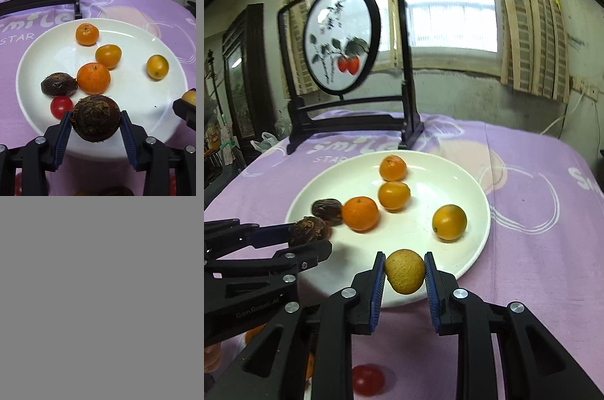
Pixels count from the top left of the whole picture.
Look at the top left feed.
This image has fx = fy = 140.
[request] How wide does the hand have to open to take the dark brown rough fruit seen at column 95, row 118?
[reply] ~1.6 inches.
